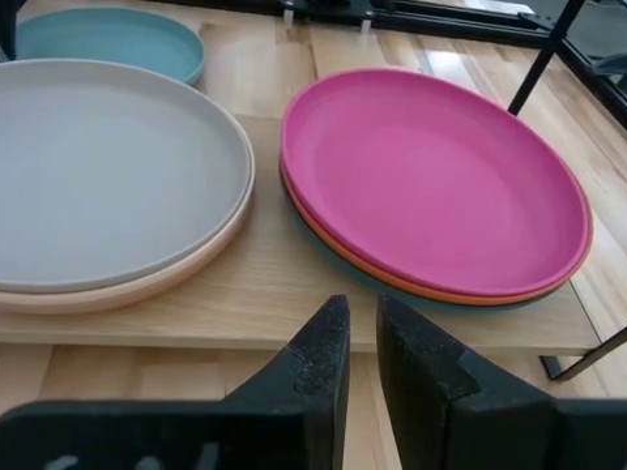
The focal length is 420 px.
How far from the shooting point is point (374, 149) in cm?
29.5

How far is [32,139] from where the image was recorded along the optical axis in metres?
0.260

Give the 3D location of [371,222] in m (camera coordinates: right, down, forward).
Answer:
(0.035, -0.007, 0.252)

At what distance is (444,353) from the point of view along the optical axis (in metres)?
0.073

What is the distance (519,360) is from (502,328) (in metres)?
0.059

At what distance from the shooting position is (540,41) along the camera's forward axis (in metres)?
0.630

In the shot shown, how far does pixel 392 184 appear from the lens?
0.913 feet

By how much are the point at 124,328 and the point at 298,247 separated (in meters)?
0.104

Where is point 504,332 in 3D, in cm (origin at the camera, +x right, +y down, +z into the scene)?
(11.1, 5.6, 24.1)

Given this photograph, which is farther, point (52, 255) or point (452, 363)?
point (52, 255)

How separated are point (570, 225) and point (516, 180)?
0.053 m

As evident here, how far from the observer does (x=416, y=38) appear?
1.937 feet

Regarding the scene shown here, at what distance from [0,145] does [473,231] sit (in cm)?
28.6

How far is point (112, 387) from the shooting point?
23.4cm

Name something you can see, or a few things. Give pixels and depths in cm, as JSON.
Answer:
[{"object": "pink plate", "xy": [434, 176], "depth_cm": 29.0}]

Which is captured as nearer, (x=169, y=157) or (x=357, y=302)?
(x=357, y=302)

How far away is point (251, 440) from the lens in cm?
3.6

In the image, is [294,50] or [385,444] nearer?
[385,444]
